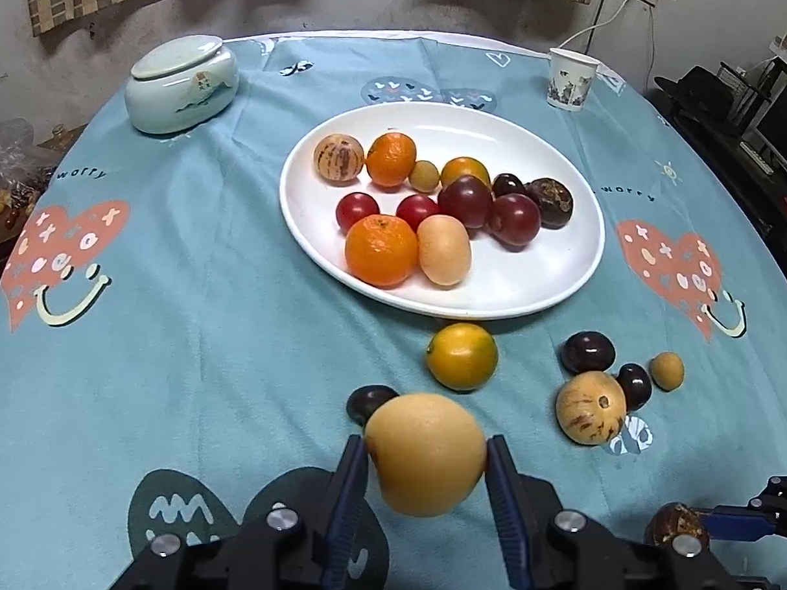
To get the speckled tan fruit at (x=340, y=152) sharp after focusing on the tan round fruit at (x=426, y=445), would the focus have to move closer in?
no

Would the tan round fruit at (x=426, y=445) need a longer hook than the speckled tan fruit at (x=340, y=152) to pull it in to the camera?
no

